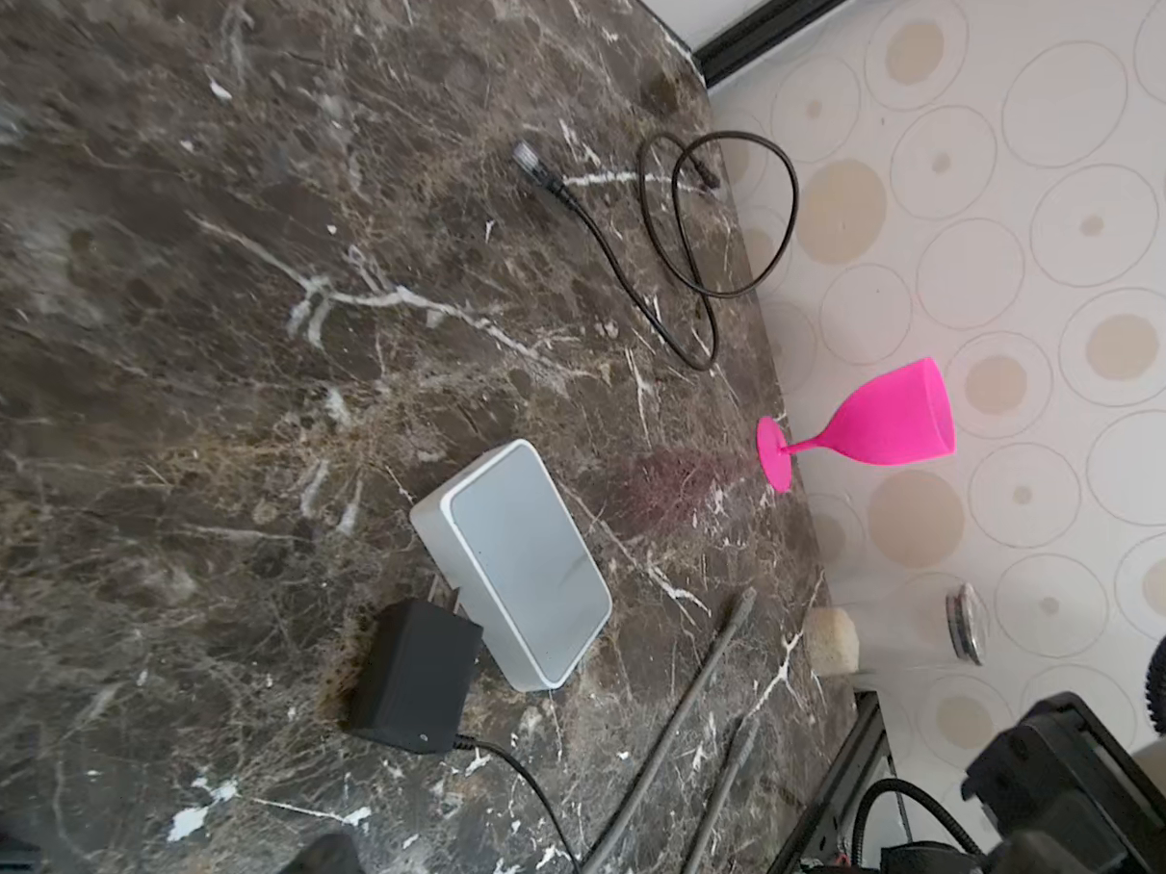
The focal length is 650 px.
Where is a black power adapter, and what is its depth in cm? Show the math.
Location: (410, 692)
Edge pixels: (365, 661), (468, 690)
Span in pixels = sqrt((468 - 365)^2 + (690 - 661)^2) = 107 px
Real span: about 4.0 cm
Distance from the camera = focal length * real span / span in pixels = 650 * 4.0 / 107 = 24.3 cm
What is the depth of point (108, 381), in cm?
20.6
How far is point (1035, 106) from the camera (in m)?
0.63
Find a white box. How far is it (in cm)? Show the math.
Location: (493, 524)
Edge pixels: (464, 471), (578, 663)
Span in pixels = sqrt((578 - 464)^2 + (663 - 471)^2) = 223 px
Real span: about 10.6 cm
Distance from the camera = focal length * real span / span in pixels = 650 * 10.6 / 223 = 30.9 cm
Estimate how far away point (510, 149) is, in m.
0.40
